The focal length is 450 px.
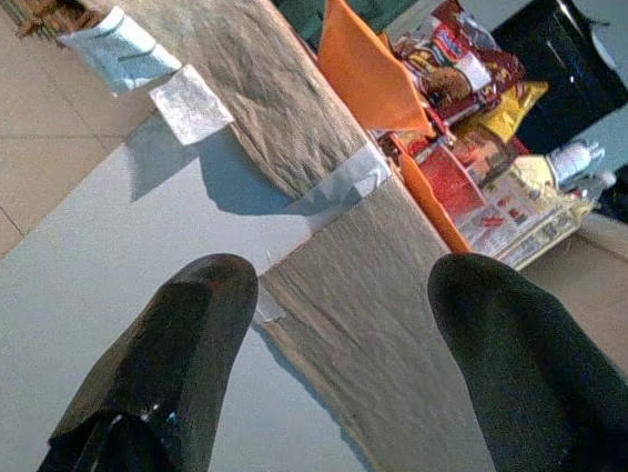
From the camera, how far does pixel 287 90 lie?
1.318 ft

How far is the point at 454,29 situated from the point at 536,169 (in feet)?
0.917

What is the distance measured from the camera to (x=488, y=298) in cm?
8.3

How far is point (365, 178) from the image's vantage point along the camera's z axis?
0.415m

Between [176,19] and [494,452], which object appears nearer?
[494,452]

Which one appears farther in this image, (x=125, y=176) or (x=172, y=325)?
(x=125, y=176)

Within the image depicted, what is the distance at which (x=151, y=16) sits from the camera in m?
0.376

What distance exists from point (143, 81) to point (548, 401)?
417 millimetres

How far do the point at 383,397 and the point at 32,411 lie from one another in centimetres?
45.4

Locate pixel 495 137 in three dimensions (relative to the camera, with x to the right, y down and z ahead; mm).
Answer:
(288, -157, 711)

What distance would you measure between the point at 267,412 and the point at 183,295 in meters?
0.472

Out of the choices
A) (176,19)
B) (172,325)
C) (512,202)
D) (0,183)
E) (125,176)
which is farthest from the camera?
(0,183)

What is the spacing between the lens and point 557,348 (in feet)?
0.218

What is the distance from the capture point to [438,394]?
17.88 inches

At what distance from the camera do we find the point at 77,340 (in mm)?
537

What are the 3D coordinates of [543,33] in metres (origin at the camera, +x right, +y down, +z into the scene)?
(0.453, -0.400, 0.882)

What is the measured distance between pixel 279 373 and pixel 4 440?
1.343ft

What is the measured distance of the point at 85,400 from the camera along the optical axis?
6.1 cm

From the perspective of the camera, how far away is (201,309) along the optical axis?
7.3 centimetres

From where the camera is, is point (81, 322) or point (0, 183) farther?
point (0, 183)

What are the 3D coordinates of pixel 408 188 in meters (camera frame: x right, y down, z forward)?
(0.093, -0.047, 0.441)

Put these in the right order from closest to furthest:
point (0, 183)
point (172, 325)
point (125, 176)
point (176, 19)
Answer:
point (172, 325) < point (176, 19) < point (125, 176) < point (0, 183)

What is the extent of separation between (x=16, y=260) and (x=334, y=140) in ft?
1.333
